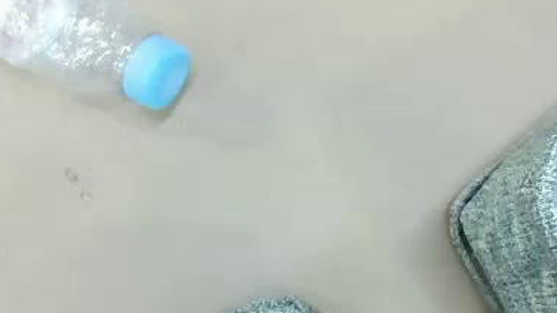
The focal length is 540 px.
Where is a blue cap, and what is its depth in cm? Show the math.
Location: (158, 64)
Edges: (140, 103), (171, 40)
Size in the image = sqrt((171 - 140)^2 + (103 - 40)^2) = 70 px
Actual size ≈ 3.1 cm
Depth = focal length * actual size / size in the image = 540 * 3.1 / 70 = 23.9 cm
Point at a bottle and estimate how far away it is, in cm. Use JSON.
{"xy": [36, 9], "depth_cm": 22.8}
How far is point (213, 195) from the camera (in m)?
0.249
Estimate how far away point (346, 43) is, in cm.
24.7
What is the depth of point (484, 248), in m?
0.192
